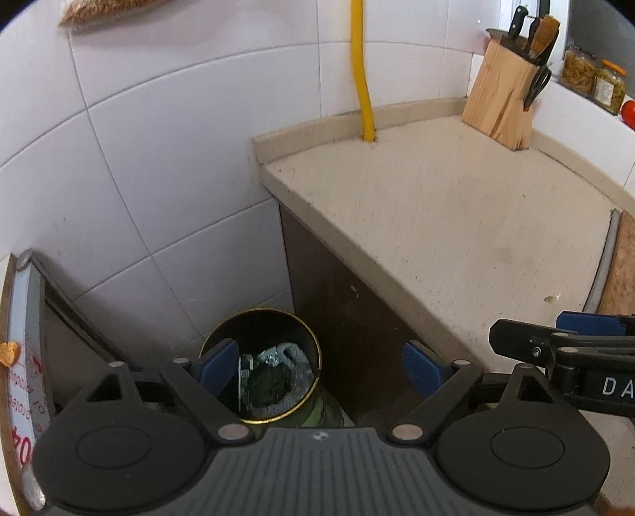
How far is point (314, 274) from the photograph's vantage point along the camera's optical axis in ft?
1.628

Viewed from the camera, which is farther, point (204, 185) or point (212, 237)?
point (212, 237)

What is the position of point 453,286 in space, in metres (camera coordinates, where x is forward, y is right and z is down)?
(0.251, 0.121, 0.010)

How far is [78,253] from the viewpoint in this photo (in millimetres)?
319

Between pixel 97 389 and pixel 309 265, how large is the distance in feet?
1.442

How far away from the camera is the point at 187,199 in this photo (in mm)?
388

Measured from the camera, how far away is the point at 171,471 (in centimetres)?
4.3

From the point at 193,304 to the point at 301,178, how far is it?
1.036 feet

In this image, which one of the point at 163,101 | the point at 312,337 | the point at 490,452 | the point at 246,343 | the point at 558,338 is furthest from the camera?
the point at 246,343

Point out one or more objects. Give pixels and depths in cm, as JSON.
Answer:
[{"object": "bin", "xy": [260, 367], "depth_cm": 58.9}, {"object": "beige counter", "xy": [437, 222], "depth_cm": 31.2}, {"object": "wooden knife block", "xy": [500, 106], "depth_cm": 43.7}, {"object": "white tiled wall", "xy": [166, 158], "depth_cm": 33.1}, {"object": "yellow pipe", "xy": [361, 72], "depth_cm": 38.2}]

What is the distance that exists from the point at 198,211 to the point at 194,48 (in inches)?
9.47

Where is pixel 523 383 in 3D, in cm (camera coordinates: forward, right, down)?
(7.7, 6.8, 3.6)

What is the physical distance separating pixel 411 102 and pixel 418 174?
0.245 meters

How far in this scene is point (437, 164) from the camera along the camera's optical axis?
0.404 m

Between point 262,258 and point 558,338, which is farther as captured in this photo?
point 262,258

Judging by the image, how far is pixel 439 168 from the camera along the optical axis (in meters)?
0.395

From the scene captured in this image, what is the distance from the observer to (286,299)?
68.5 cm

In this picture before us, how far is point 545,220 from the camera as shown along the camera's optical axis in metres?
0.319
